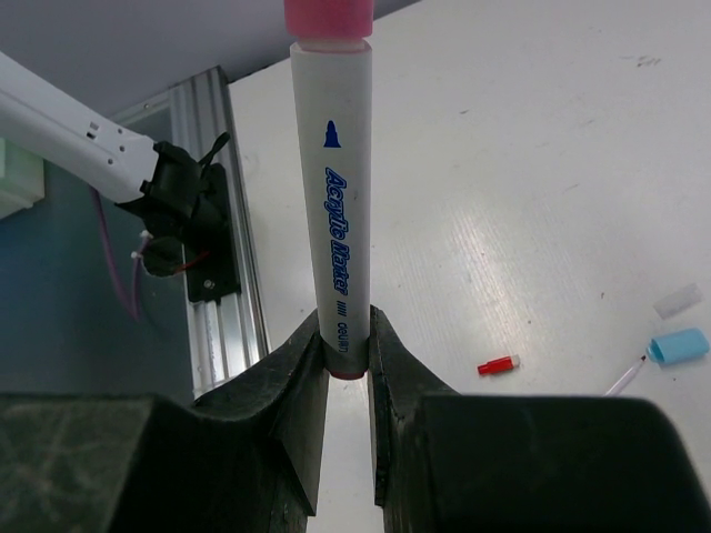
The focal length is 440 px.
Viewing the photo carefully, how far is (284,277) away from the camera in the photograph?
540mm

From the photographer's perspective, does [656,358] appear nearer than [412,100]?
Yes

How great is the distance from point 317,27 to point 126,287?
2.043ft

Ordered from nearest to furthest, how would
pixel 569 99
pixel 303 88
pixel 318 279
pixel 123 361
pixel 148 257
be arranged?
pixel 303 88
pixel 318 279
pixel 569 99
pixel 123 361
pixel 148 257

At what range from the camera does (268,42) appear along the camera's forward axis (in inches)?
27.27

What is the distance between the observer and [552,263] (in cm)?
45.8

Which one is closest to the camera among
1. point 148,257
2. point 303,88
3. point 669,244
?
point 303,88

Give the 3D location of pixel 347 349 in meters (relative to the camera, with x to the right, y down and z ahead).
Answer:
(-0.005, 0.023, 0.121)

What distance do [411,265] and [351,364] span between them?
380 mm

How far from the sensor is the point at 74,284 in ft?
2.045

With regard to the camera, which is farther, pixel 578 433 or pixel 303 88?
pixel 303 88

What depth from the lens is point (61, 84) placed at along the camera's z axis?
0.665m

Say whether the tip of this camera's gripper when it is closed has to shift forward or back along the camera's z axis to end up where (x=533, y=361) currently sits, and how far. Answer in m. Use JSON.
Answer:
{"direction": "forward", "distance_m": 0.280}

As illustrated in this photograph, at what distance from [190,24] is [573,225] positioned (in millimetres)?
597

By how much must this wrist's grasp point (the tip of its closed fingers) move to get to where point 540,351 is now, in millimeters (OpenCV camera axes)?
(180, 68, 282)

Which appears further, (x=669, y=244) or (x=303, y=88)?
(x=669, y=244)

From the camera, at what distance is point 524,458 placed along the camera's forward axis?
3.1cm

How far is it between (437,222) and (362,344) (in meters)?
0.404

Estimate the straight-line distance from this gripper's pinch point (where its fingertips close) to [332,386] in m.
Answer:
0.347

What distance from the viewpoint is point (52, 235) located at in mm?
670

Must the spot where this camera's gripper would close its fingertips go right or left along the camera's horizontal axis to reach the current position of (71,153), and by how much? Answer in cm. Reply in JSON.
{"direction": "left", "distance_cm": 25.8}

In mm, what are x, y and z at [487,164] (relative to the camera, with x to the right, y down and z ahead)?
(147, -119, 520)

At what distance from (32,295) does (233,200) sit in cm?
34.4

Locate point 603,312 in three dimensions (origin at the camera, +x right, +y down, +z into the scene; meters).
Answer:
(0.237, 0.048, 0.428)

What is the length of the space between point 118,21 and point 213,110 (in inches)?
6.54

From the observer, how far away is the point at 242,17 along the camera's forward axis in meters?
0.645

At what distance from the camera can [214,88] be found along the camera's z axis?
0.689 m
